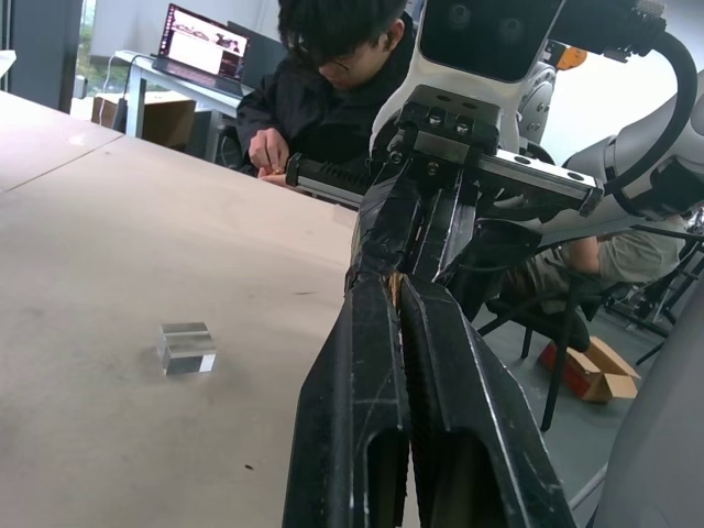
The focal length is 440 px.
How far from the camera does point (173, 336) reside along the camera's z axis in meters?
0.268

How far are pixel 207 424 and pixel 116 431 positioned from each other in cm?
4.5

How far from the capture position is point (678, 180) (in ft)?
0.839

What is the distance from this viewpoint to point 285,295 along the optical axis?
1.268ft

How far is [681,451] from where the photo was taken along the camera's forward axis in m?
0.184

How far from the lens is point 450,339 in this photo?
0.223 ft

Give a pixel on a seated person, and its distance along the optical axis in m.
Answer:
(320, 81), 0.905 m

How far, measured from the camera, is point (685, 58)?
0.150 metres

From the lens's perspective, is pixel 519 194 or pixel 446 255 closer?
pixel 446 255

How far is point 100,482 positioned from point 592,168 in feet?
1.155

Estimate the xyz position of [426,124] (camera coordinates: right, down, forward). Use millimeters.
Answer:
(28, -50, 156)

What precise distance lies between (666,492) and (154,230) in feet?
1.347

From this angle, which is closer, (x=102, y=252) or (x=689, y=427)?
(x=689, y=427)

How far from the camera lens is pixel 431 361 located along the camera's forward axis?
6.4 cm

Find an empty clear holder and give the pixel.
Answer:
(185, 347)

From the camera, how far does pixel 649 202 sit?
272 millimetres

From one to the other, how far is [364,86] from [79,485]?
85.6 cm

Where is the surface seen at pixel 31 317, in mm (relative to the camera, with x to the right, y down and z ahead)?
(-192, 33, 260)

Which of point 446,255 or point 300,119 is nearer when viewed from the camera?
point 446,255
